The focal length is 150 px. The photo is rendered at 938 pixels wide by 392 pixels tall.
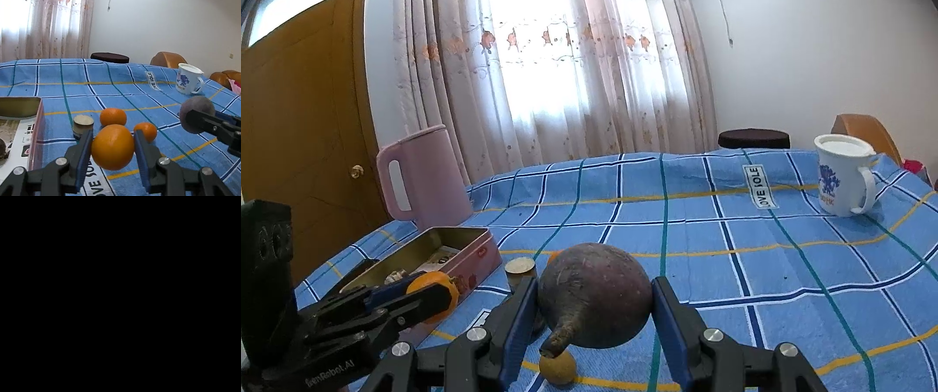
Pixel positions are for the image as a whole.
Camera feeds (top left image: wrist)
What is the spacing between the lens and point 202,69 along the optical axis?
2468 mm

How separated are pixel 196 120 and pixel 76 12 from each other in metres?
2.22

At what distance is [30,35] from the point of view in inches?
43.29

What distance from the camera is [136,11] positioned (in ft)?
7.33

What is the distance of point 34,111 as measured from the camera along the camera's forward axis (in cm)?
22.8

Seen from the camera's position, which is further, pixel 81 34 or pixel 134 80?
pixel 81 34

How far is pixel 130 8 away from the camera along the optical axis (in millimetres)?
2220

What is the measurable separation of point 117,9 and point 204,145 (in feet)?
8.62

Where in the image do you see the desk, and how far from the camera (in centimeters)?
(164, 86), 52.7 centimeters

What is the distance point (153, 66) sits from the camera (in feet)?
1.86

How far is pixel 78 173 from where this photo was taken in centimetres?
6.9

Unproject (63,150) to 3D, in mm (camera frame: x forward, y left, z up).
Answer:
(186, 80, -75)

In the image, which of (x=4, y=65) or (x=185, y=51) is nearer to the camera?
(x=4, y=65)

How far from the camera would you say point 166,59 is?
146.9 centimetres

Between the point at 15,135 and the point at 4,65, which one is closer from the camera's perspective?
the point at 15,135

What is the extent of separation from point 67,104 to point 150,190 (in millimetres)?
278

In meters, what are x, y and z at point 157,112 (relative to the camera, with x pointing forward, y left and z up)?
(0.336, -0.087, -0.034)

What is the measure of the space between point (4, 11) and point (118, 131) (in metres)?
1.27
